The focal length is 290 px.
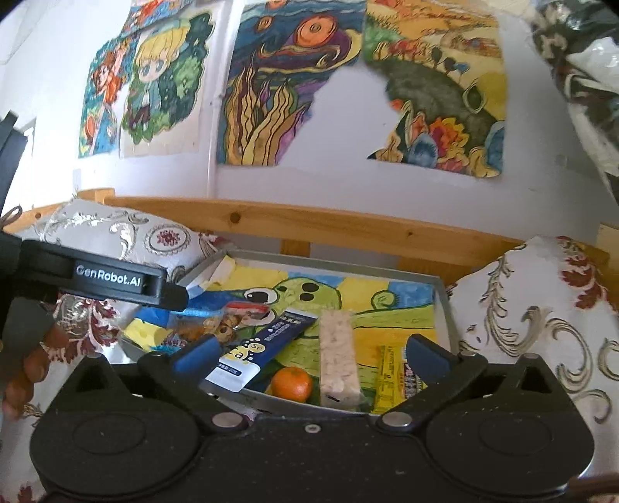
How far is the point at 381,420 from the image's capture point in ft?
0.18

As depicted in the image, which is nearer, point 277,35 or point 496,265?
point 496,265

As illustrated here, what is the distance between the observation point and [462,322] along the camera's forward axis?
29.3cm

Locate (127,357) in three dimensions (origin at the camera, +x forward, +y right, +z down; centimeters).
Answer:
(29.5, -23.3, 11.4)

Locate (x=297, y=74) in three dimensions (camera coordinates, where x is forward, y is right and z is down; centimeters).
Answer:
(44.4, -2.9, -35.1)

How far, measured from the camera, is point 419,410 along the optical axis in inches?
2.31

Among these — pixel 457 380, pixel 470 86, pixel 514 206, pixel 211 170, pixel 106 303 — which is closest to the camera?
pixel 457 380

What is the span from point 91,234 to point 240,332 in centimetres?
30.3

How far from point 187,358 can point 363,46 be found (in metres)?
0.54

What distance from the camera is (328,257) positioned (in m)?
0.46

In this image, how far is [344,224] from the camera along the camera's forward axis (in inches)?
17.23

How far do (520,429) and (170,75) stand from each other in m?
0.75

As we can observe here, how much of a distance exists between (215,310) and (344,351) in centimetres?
19.3

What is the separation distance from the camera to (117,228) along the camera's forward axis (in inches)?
15.02

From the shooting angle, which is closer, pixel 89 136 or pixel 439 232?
pixel 439 232

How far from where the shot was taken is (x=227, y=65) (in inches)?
18.17

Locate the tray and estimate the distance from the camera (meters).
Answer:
[445,305], 0.341 meters

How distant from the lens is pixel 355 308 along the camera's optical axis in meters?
0.39
